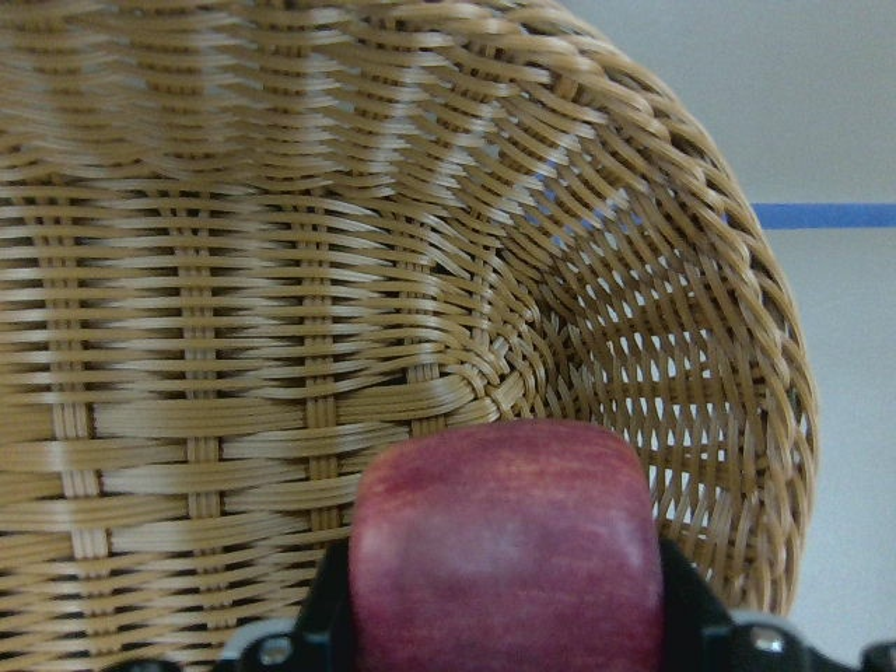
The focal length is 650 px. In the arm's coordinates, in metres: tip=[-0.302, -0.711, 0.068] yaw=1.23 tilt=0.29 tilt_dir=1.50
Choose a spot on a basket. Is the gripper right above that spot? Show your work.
Basket: at (312, 234)
Spot straight below the gripper: (500, 574)
Gap right in the image: about -0.040 m
Gap up in the image: about 0.090 m
Image right, in the arm's axes = (cos(yaw), sin(yaw)) = (cos(1.23), sin(1.23)) = (0.334, 0.942)
Image up, in the arm's axes = (-sin(yaw), cos(yaw)) = (-0.942, 0.334)
Move = gap right * image right + gap up * image up = -0.040 * (0.334, 0.942) + 0.090 * (-0.942, 0.334) = (-0.098, -0.008) m
Target = tip + move = (-0.302, -0.711) + (-0.098, -0.008) = (-0.400, -0.719) m
Distance to move = sqrt((-0.098)^2 + (-0.008)^2) = 0.098 m
Lined up (within 0.02 m)? 0.098 >= 0.02, so no
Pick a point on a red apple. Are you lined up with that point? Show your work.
Red apple: at (506, 546)
Spot straight below the gripper: (500, 574)
Gap right in the image: about -0.010 m
Gap up in the image: about 0.018 m
Image right, in the arm's axes = (cos(yaw), sin(yaw)) = (cos(1.23), sin(1.23)) = (0.334, 0.942)
Image up, in the arm's axes = (-sin(yaw), cos(yaw)) = (-0.942, 0.334)
Move = gap right * image right + gap up * image up = -0.010 * (0.334, 0.942) + 0.018 * (-0.942, 0.334) = (-0.020, -0.003) m
Target = tip + move = (-0.302, -0.711) + (-0.020, -0.003) = (-0.322, -0.714) m
Distance to move = sqrt((-0.020)^2 + (-0.003)^2) = 0.02022 m
Lined up (within 0.02 m)? 0.02022 >= 0.02, so no
